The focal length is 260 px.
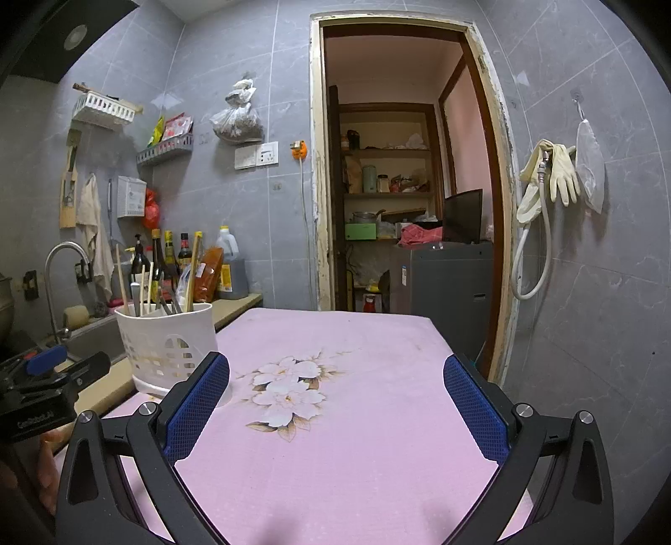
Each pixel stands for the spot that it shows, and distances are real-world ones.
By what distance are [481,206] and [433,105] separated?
4.237 feet

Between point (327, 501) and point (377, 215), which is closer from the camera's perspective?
point (327, 501)

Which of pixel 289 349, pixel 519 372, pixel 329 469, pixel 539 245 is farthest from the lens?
pixel 519 372

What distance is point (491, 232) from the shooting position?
1130 millimetres

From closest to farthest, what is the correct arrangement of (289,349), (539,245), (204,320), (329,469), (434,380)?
(329,469) → (204,320) → (434,380) → (289,349) → (539,245)

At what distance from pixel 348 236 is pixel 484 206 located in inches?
41.61

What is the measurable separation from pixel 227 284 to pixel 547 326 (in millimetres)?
1155

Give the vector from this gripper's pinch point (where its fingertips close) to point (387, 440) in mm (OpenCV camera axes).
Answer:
(55, 129, 96)

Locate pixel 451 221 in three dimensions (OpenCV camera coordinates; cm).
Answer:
(76.4, -38.1, 151.6)

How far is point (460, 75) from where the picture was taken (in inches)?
44.91

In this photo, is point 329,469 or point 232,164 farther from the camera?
point 232,164

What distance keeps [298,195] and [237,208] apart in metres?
0.235

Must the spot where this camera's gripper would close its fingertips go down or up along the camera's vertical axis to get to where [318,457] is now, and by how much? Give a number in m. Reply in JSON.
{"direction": "down", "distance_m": 0.135}

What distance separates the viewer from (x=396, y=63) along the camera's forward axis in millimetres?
1497

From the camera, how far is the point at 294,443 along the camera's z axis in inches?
8.92

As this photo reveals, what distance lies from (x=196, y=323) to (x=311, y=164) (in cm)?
72.0

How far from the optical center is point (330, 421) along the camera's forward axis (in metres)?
0.265

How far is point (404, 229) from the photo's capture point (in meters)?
1.879

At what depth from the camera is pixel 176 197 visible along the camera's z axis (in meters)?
0.896

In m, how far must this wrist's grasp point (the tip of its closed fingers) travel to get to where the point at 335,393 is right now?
0.225

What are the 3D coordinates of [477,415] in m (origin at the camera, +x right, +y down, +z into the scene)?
(0.052, 0.049, 0.073)

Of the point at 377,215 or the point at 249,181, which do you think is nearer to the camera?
the point at 249,181

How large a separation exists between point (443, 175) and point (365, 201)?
0.695m

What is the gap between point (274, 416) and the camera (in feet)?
0.879

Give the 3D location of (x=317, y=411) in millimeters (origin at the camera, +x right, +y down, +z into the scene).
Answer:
(-19, 159, 284)

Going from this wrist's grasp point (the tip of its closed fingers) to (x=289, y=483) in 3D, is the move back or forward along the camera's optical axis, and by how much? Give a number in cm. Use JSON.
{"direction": "forward", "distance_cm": 4.3}

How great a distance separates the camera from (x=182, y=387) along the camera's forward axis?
7.6 cm
